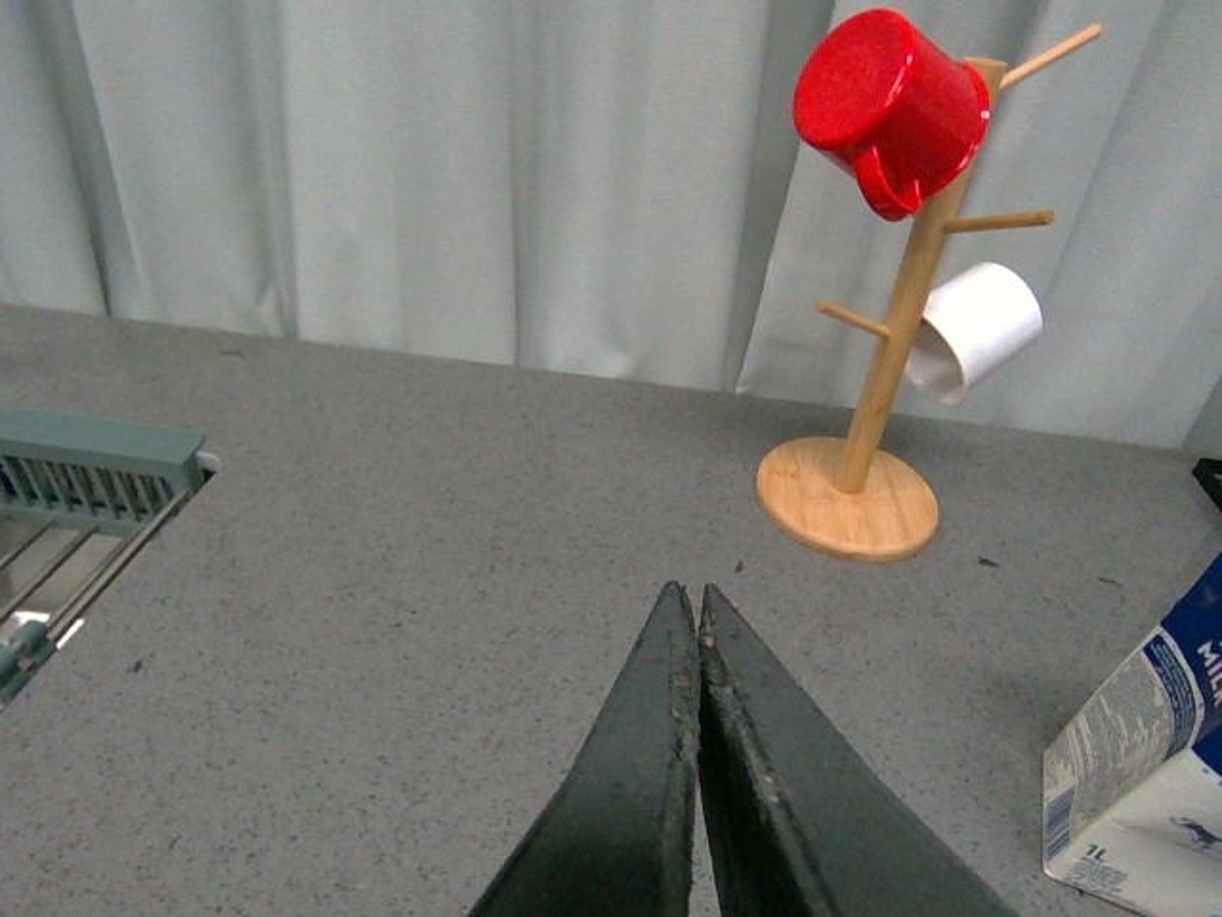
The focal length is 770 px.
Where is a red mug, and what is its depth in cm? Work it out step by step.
Pixel: (892, 109)
Edges: (824, 40), (958, 174)
Span in the image = √((958 - 824)² + (174 - 40)²) = 190 px
Physical span ≈ 9.3 cm
Distance from the camera = focal length · physical span / span in the image = 770 · 9.3 / 190 = 37.7 cm
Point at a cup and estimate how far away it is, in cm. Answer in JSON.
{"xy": [982, 316], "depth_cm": 46.4}
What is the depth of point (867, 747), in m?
0.392
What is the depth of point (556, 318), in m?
0.660
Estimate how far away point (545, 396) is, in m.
0.644
